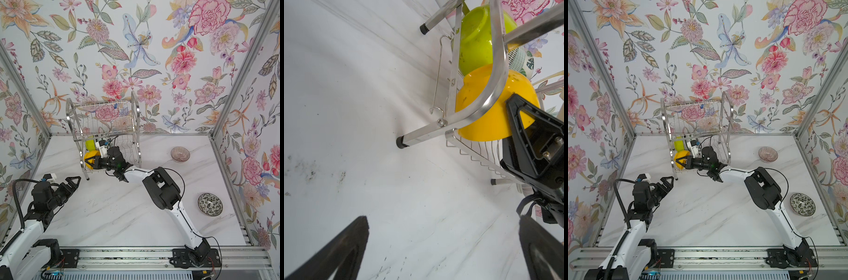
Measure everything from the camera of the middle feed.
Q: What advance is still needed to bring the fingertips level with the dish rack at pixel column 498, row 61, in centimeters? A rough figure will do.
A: Looking down the gripper's axis, the fingertips are behind the dish rack at pixel column 498, row 61 by 10cm.
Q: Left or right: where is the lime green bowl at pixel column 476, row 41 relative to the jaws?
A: The side of the gripper that the lime green bowl at pixel column 476, row 41 is on is the right.
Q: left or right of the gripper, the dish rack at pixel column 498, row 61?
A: The lateral correction needed for the dish rack at pixel column 498, row 61 is to the right.
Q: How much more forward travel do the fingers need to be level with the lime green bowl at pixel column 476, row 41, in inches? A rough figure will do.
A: Only counting the approach direction, the lime green bowl at pixel column 476, row 41 is forward of the fingertip plane by 8in.
